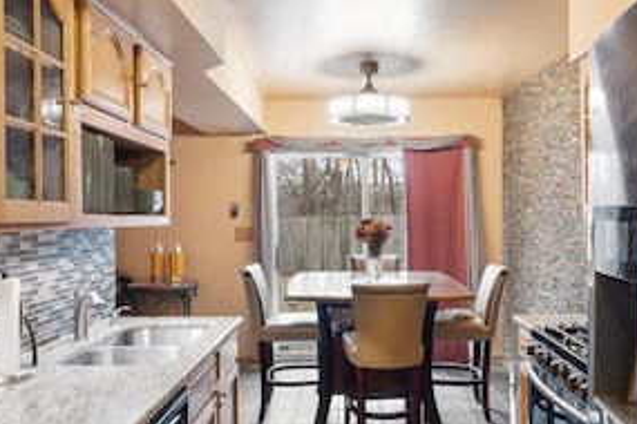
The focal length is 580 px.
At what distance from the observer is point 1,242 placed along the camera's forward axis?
1974mm

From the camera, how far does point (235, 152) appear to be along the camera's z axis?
5.45 metres

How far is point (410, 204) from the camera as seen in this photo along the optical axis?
529 centimetres

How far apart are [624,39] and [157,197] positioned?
212cm

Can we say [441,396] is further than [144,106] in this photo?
Yes

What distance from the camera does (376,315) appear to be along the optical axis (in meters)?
3.05

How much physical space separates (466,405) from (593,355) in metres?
2.99

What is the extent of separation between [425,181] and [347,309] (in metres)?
1.83

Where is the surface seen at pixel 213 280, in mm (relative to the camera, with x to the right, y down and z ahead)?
(-961, 643, 5439)

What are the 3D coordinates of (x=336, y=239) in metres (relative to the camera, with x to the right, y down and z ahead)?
(0.18, 0.28, 5.56)

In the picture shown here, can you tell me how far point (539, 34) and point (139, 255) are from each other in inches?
150

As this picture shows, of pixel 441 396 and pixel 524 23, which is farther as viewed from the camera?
pixel 441 396

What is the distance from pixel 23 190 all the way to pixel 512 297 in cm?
431

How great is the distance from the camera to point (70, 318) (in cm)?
239

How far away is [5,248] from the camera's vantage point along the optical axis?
2000 mm

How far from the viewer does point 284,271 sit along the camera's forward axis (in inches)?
219

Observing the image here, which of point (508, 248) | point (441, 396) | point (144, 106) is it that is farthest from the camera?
point (508, 248)

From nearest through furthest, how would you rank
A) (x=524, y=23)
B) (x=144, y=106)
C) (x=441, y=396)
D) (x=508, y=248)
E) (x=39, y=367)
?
(x=39, y=367) → (x=144, y=106) → (x=524, y=23) → (x=441, y=396) → (x=508, y=248)

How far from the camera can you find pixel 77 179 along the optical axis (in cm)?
186

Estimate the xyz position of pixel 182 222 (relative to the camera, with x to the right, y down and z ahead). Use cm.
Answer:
(-125, 10, 546)

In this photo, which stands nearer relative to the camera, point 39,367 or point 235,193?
point 39,367

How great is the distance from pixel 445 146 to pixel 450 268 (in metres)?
1.12

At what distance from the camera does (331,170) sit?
554 centimetres
